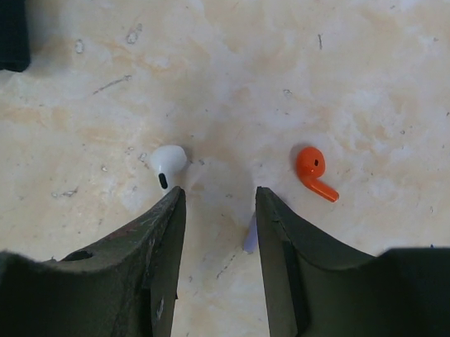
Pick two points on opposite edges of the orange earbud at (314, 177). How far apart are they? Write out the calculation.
Real size ~ 2.7 cm
Edges: (303, 149), (322, 197)
Apparent size = sqrt((322 - 303)**2 + (197 - 149)**2) = 52 px
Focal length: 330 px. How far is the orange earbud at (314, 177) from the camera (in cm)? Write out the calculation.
Distance from the camera = focal length * real size / apparent size = 330 * 2.7 / 52 = 17.1 cm
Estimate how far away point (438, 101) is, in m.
0.17
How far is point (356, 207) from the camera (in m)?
0.17
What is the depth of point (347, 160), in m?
0.17
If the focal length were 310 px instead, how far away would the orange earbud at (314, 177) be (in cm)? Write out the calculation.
Distance from the camera = focal length * real size / apparent size = 310 * 2.7 / 52 = 16.1 cm
